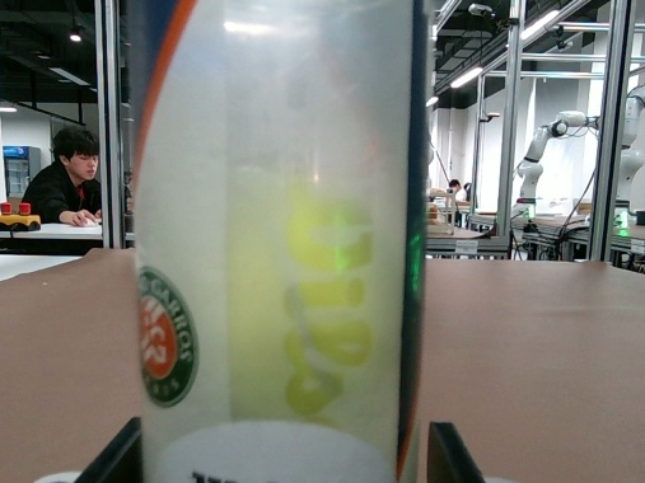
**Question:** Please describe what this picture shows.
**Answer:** A clear tennis ball tube with a round logo stands close to the camera on a brown surface, with a person in dark clothing and white robotic arms in the workspace behind it.

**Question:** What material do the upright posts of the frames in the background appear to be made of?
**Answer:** Metal, likely aluminium

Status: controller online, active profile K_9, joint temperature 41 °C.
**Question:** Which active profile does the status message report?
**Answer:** The active profile is K_9.

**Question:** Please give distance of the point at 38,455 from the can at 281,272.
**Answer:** 263 mm

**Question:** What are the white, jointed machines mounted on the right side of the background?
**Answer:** Robotic arms

